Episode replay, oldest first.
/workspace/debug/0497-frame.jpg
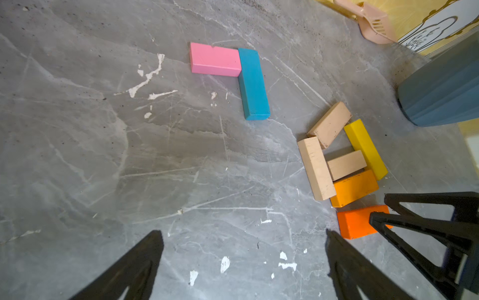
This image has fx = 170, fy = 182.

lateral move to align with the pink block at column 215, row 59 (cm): 3.0 to the left
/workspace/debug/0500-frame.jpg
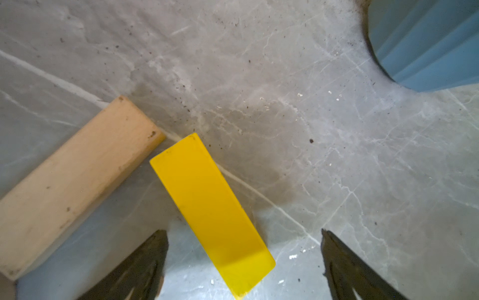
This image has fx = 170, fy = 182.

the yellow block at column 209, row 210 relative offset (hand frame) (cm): 1.8 to the left, then 1.2 up, then 0.9 forward
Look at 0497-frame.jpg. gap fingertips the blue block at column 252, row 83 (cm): 16.9
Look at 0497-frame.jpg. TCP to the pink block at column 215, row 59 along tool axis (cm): 15.8
